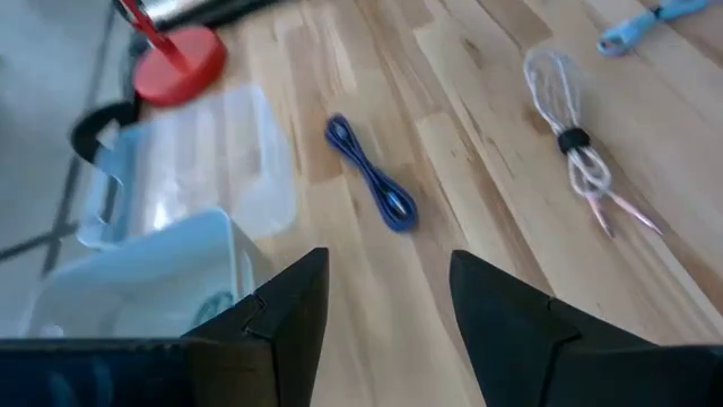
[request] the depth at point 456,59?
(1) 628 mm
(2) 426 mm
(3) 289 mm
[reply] (2) 426 mm
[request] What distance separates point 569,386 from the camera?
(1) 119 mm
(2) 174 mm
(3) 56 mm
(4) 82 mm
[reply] (3) 56 mm
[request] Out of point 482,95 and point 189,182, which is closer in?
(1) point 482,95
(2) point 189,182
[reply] (1) point 482,95
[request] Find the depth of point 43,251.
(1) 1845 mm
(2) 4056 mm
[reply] (1) 1845 mm
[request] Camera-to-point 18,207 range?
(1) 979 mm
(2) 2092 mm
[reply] (2) 2092 mm
